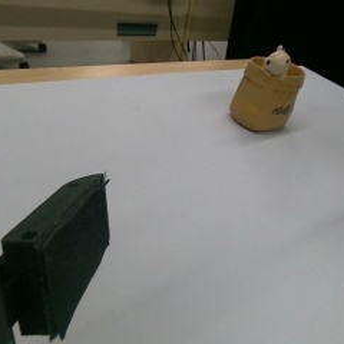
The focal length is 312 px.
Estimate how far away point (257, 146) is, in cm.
37.7
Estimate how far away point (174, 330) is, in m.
0.187
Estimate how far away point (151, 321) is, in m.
0.188
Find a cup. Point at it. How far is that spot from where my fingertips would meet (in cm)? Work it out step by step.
Where the fingertips would meet: pixel (224, 192), depth ~ 11.4 cm
Cup: pixel (268, 98), depth ~ 37.6 cm
Forward = object depth - fingertip depth = 37.6 - 11.4 = 26.2 cm
Right of the fingertips ~ 7.6 cm
Down from the fingertips ~ -9.7 cm
Total distance = sqrt(forward**2 + right**2 + down**2) = sqrt(26.2**2 + 7.6**2 + (-9.7)**2) = 29.0 cm
